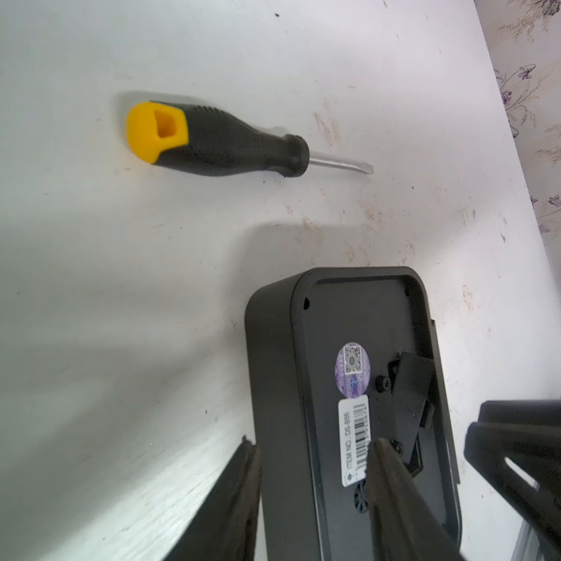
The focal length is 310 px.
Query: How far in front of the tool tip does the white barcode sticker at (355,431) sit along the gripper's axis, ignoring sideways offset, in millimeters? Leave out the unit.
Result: 30
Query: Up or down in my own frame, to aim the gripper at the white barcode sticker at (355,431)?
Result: down
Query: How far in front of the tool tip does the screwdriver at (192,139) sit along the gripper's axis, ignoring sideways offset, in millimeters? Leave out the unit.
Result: 66
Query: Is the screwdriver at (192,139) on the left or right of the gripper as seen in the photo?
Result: left
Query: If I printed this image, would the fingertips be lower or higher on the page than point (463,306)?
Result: lower
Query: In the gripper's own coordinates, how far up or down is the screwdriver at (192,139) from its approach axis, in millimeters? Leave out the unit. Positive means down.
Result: -78
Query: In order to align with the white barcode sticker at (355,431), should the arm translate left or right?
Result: right
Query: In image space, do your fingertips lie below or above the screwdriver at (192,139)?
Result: below
